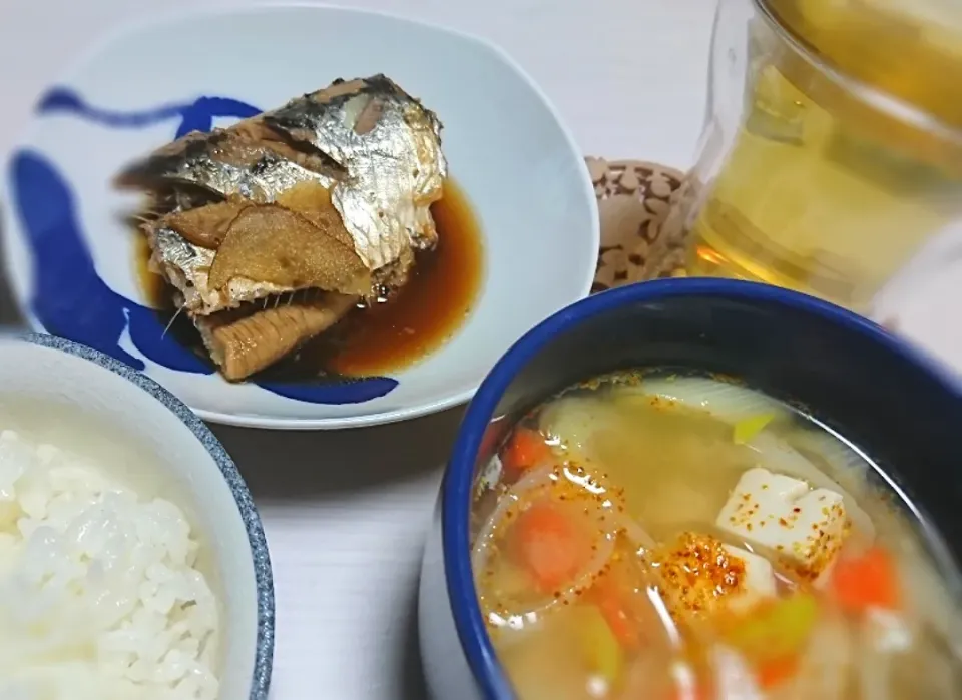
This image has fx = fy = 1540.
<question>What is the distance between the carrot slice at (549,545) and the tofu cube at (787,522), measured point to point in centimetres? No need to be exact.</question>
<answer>Around 5cm.</answer>
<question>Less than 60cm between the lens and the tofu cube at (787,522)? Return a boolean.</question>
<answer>True</answer>
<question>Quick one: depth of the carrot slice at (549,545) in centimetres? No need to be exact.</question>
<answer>Around 30cm.</answer>
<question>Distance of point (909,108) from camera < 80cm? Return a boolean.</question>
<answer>True</answer>
